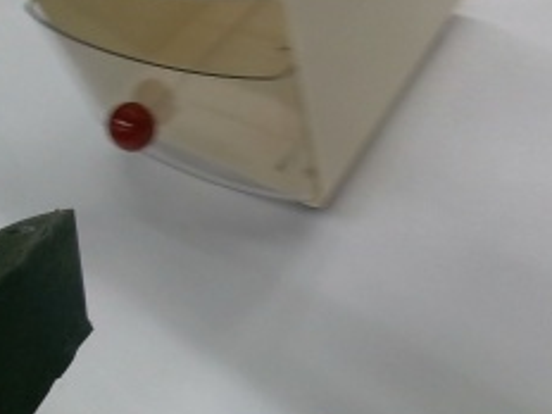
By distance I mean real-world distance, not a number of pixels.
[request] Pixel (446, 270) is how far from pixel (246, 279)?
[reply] 7.5 cm
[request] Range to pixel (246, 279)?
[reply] 20.2 cm
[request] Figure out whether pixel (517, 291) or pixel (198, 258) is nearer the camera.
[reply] pixel (517, 291)
